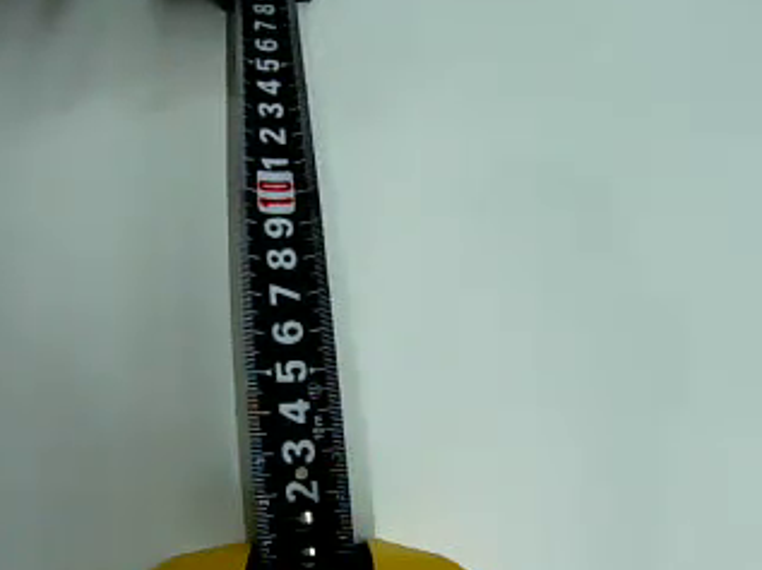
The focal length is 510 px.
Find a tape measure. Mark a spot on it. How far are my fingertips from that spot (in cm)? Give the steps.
Where the fingertips would meet: pixel (326, 523), depth ≈ 12.5 cm
Tape measure: pixel (301, 513), depth ≈ 10.6 cm
Forward = object depth - fingertip depth = 10.6 - 12.5 = -1.9 cm
Right of the fingertips ≈ -0.6 cm
Down from the fingertips ≈ -1.2 cm
Total distance = √(forward² + right² + down²) = √((-1.9)² + (-0.6)² + (-1.2)²) = 2.3 cm
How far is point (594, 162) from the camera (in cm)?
15.1
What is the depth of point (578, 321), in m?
0.14
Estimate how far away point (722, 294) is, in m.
0.14
